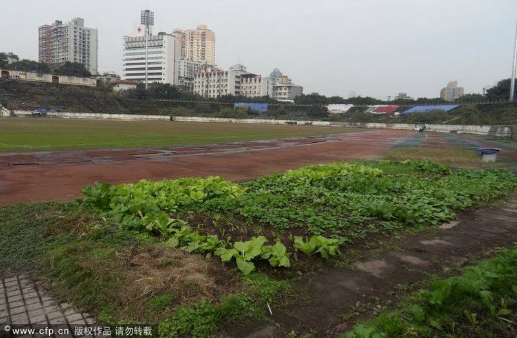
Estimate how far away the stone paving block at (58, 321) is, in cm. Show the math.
Edge pixels: (49, 322), (65, 320)
Real size ≈ 13.4 cm
Size in the image = √((65 − 49)² + (322 − 320)²) = 16 px
Focal length ≈ 380 px
Depth = focal length × real size ÷ size in the image = 380 × 13.4 ÷ 16 = 318.2 cm
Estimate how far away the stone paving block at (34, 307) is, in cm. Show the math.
Edge pixels: (25, 308), (41, 305)
Real size ≈ 14.4 cm
Size in the image = √((41 − 25)² + (308 − 305)²) = 16 px
Depth = focal length × real size ÷ size in the image = 380 × 14.4 ÷ 16 = 342.0 cm
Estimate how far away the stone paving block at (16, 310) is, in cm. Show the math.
Edge pixels: (10, 312), (25, 308)
Real size ≈ 13.7 cm
Size in the image = √((25 − 10)² + (312 − 308)²) = 16 px
Depth = focal length × real size ÷ size in the image = 380 × 13.7 ÷ 16 = 325.4 cm
